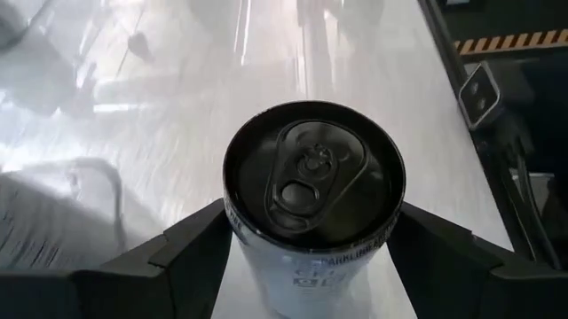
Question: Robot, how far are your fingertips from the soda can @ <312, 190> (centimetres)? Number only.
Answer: 3.0

